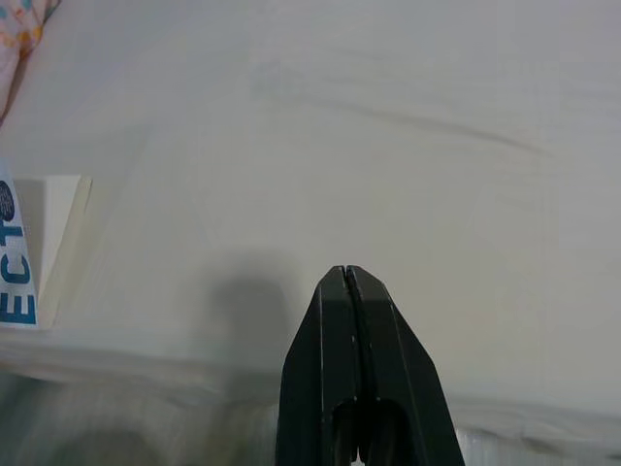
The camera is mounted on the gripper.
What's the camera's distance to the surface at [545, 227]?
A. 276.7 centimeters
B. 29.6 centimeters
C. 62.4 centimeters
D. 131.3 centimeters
B
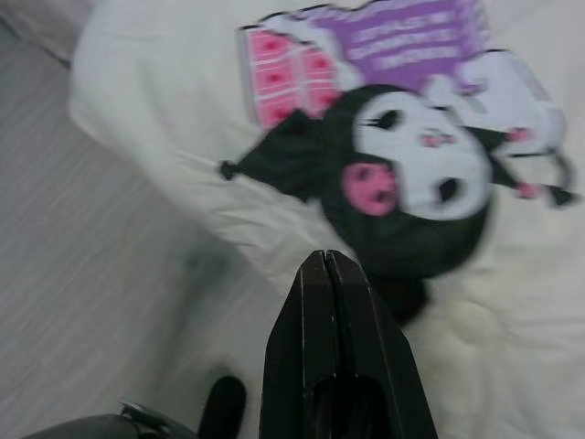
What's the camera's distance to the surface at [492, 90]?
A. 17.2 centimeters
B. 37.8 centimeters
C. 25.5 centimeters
C
